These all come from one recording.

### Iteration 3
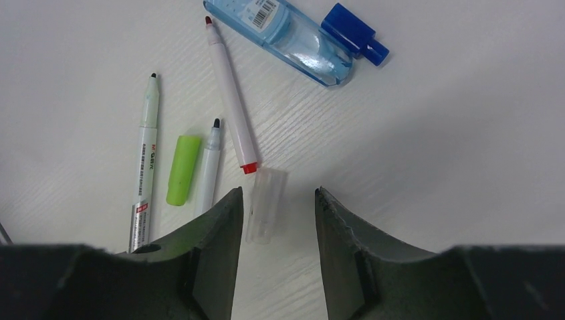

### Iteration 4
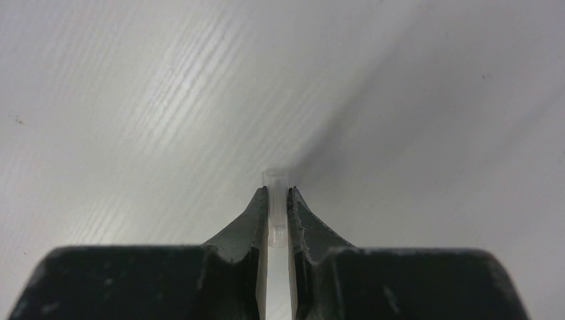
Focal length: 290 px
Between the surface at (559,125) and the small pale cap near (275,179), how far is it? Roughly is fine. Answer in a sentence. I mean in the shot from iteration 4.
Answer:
Taking depth into account, the small pale cap near (275,179) and the surface at (559,125) are 14 cm apart.
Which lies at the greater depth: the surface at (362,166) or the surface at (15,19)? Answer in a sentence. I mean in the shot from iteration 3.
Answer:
Of the surface at (362,166) and the surface at (15,19), the more distant from the viewpoint is the surface at (15,19).
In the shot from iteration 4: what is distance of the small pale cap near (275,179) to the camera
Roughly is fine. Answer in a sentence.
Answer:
The scene depth at the small pale cap near (275,179) is 15 cm.
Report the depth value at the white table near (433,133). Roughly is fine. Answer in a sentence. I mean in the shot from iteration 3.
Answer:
The z-distance from the camera to the white table near (433,133) is 14 cm.
